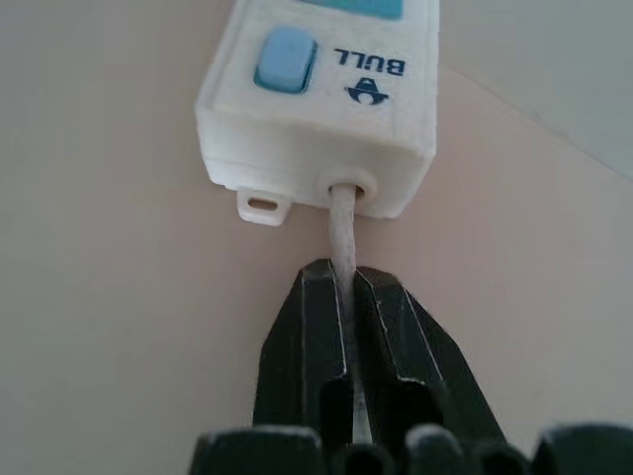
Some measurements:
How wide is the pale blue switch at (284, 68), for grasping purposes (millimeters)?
13
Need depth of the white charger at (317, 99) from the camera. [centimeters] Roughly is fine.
10
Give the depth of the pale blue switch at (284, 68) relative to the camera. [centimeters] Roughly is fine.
10
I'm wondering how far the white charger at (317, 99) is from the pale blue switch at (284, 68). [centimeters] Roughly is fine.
1
